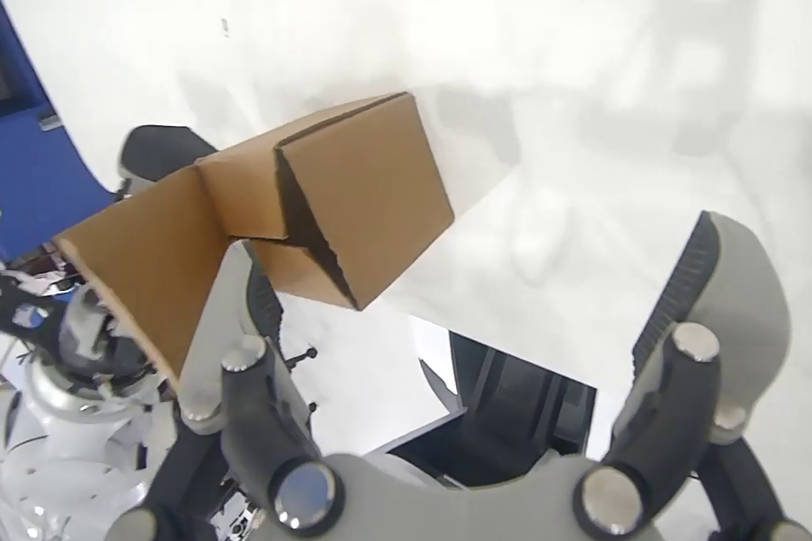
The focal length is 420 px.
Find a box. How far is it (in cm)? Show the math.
Position in the image: (340, 198)
Endpoints: (108, 304), (436, 170)
Size in the image = sqrt((436 - 108)^2 + (304 - 170)^2) = 354 px
Physical size: about 15.8 cm
Distance from the camera = focal length * physical size / size in the image = 420 * 15.8 / 354 = 18.7 cm
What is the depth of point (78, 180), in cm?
104.6
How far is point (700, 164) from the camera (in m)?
0.159
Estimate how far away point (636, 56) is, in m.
0.152
